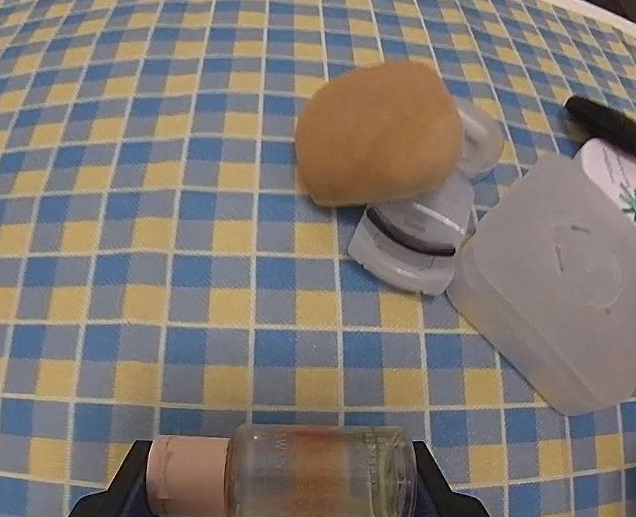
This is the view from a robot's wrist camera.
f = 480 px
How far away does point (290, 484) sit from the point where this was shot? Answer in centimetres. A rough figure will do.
9 cm
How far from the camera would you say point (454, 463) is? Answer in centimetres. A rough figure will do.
14 cm
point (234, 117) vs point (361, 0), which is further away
point (361, 0)
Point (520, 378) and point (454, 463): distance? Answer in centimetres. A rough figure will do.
4 cm
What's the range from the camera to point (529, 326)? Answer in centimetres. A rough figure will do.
15 cm
